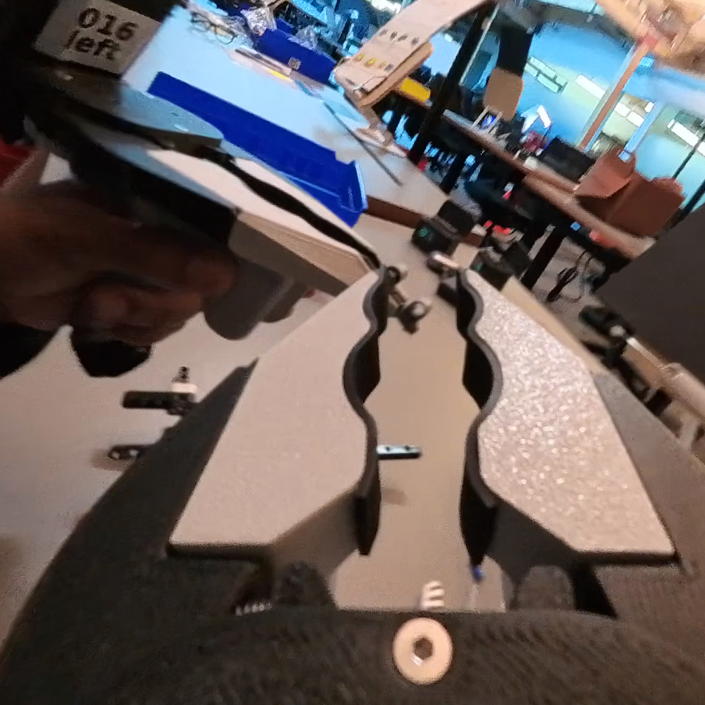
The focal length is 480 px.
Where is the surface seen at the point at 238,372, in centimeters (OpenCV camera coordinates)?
(-2.1, 0.3, 9.8)

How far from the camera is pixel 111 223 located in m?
0.194

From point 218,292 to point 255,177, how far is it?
0.053m

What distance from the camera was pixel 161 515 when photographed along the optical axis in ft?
0.243

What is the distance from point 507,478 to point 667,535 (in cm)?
2.2

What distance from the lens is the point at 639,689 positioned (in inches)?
1.82

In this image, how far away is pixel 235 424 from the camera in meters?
0.087

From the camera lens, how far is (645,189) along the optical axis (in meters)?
2.018

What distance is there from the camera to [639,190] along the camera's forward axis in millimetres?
2016

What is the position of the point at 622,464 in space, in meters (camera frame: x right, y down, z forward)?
(0.042, 0.017, 0.071)

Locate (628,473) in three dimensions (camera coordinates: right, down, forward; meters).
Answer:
(0.042, 0.018, 0.069)

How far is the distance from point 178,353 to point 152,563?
35.7 centimetres

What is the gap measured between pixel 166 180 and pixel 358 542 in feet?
0.446

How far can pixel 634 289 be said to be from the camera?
0.488m

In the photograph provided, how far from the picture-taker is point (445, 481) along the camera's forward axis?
40.1 cm

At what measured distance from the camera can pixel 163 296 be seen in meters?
0.217
